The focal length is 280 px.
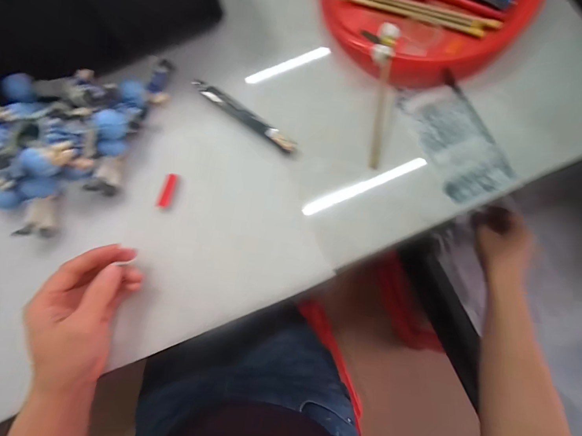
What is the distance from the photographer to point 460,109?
12.61 inches

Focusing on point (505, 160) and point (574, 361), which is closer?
point (505, 160)

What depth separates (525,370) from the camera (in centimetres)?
30.7

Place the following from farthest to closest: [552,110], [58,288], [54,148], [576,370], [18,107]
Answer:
[576,370]
[552,110]
[18,107]
[54,148]
[58,288]

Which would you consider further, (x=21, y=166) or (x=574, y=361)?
(x=574, y=361)

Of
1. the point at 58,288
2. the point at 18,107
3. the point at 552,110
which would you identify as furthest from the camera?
the point at 552,110

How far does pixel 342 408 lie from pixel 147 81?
1.623ft

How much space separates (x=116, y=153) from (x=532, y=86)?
0.47m

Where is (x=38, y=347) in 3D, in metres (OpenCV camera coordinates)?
(-0.196, 0.101, 0.221)

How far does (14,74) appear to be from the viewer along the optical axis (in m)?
0.29

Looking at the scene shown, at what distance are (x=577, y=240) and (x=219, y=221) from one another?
1.976ft

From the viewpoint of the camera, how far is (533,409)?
289 mm

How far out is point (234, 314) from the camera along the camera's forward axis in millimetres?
275

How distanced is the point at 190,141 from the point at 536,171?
37.4 centimetres

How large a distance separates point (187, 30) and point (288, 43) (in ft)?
0.41

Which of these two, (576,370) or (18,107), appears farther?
(576,370)

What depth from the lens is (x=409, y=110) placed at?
32.2 cm

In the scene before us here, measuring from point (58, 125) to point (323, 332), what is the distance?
0.76m

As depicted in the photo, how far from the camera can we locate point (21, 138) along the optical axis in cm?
27.8

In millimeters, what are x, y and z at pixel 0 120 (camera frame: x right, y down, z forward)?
(-276, -93, 270)

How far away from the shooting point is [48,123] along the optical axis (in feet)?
0.88

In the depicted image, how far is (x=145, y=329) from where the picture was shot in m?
0.27

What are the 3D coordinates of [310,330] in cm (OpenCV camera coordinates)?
(3.5, 20.7, 52.2)
